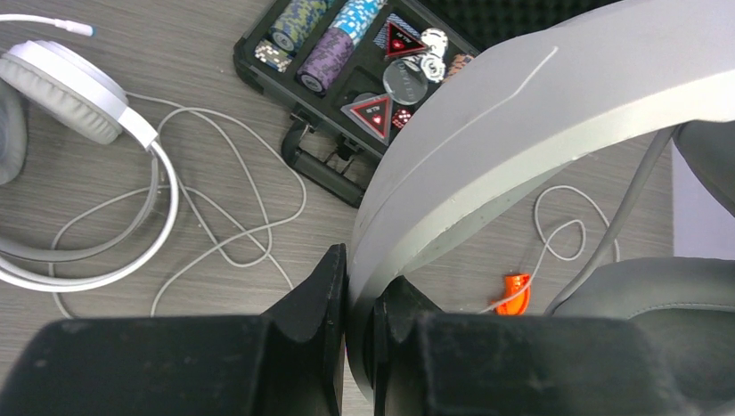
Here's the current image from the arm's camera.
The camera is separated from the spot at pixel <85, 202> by 390 millimeters.
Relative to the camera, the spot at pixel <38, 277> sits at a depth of 351 millimeters.
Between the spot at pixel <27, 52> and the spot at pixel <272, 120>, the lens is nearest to the spot at pixel <27, 52>.
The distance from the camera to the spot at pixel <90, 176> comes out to 395 millimeters.
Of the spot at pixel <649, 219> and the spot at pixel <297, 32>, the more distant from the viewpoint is the spot at pixel <649, 219>.
